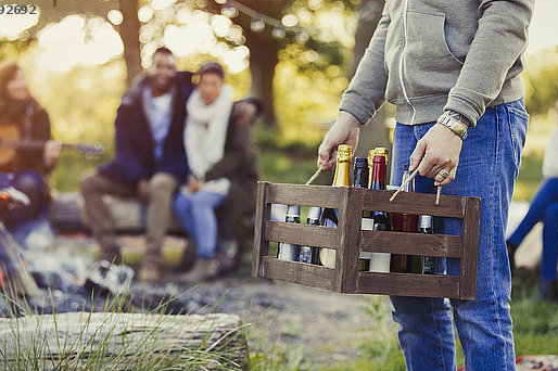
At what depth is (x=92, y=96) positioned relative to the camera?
15.4 m

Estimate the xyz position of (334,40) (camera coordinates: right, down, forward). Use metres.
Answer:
(0.70, -1.82, 9.17)

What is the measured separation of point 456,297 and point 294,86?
1341cm

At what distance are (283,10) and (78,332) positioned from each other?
24.8 feet

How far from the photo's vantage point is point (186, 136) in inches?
229

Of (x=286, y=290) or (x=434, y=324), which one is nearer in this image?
(x=434, y=324)

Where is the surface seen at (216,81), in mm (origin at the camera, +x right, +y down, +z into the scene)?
(-497, -825, 5830)

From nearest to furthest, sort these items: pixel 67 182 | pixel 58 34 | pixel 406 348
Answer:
1. pixel 406 348
2. pixel 58 34
3. pixel 67 182

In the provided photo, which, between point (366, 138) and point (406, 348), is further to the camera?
point (366, 138)

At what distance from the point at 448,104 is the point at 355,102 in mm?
475

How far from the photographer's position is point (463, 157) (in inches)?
71.8

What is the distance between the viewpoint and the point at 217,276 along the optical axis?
573 cm

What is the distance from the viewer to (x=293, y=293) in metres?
5.39

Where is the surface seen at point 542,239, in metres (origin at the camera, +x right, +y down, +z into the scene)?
(1.73, 0.35, 4.84)

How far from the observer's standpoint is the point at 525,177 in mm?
10083

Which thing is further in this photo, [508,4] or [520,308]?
[520,308]

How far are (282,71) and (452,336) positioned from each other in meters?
12.5

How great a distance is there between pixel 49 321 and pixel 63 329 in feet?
0.30

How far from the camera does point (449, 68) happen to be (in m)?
1.84

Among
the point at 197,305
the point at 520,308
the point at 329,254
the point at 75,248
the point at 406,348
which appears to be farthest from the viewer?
the point at 75,248

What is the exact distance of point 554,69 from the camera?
11.2m

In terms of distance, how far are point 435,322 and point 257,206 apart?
1.92ft

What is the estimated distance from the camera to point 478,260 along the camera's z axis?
1783 millimetres
